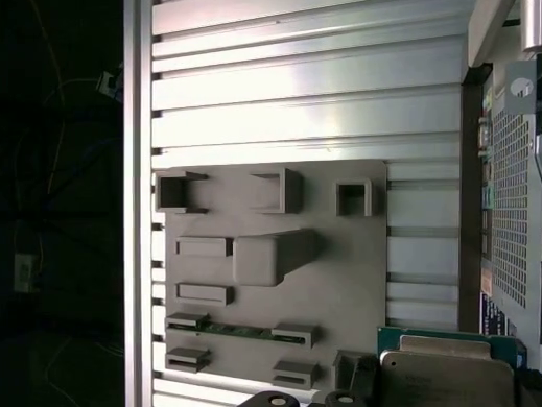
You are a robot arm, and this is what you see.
Prompt: What depth does the camera see pixel column 214, row 92 at?
A. 0.146 meters
B. 0.383 meters
C. 0.237 meters
D. 0.090 meters
Response: B. 0.383 meters

Prompt: Checking: how far is the cpu at pixel column 447, row 404 from my camera right now?
A. 0.087 meters
B. 0.145 meters
Response: B. 0.145 meters

Prompt: Of pixel column 334, row 22 and the grey fixture plate at pixel column 269, row 263, is the latter farther from the camera?
A. No
B. Yes
Response: A. No

